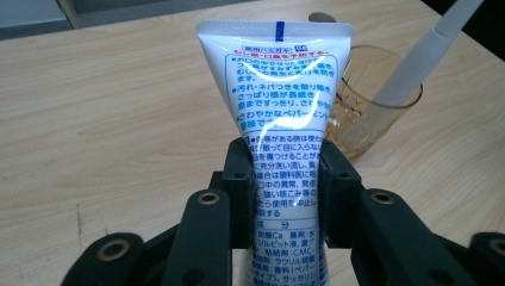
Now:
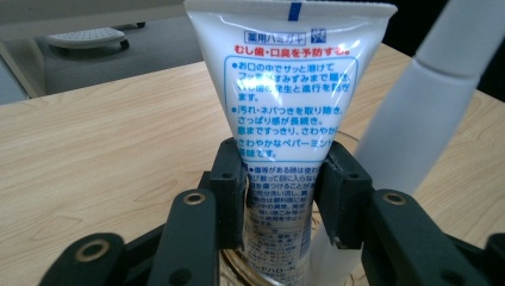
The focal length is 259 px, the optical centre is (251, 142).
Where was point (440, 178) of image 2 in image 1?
[435, 101]
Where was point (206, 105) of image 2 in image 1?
hidden
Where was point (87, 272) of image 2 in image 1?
on the gripper
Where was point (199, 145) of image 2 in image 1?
hidden
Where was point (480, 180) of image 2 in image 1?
[460, 105]
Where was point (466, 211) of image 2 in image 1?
[445, 120]
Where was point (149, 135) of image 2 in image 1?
hidden
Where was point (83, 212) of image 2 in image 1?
[216, 97]
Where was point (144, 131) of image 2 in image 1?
hidden
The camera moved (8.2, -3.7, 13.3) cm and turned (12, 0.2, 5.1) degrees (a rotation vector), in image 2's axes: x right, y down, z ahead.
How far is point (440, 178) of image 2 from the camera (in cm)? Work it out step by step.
Match in image 1: (435, 101)
Lens distortion: small
Without the rotation = (435, 101) rotated by (-12, -0.2, -5.1) degrees = (429, 140)
Shift in y = 140 − 178 = -38 px
Pixels from centre = 140 − 142 = -2 px
Depth = (focal length × move down − pixels from centre × move ahead) ÷ shift = (259 × (-3.7) − (-2) × 13.3) ÷ (-38) = (-958.3 − (-26.6)) ÷ (-38) = -931.7 ÷ (-38) = 24.5 cm
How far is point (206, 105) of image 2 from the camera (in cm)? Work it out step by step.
Match in image 1: hidden, so can't triangulate
Depth ≈ 29.6 cm
